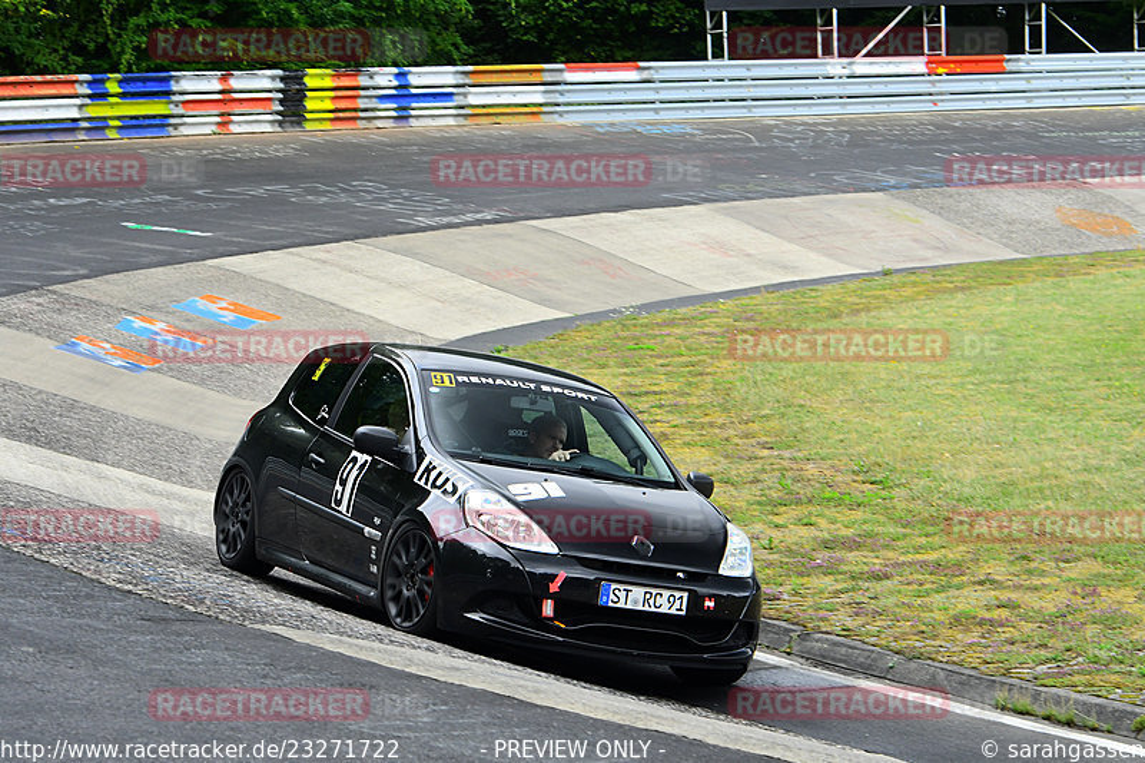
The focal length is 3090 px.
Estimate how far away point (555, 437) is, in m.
17.08
